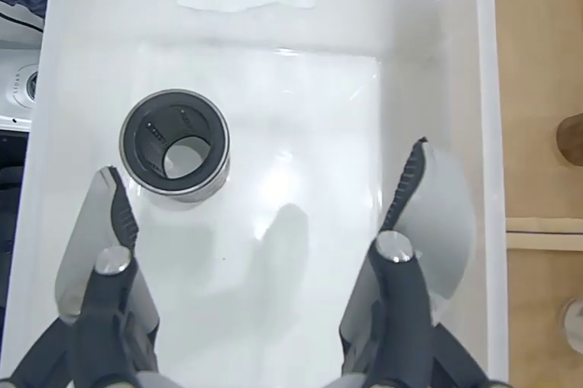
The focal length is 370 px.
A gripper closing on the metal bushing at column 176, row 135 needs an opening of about 5cm.
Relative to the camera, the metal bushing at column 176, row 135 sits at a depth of 21cm.
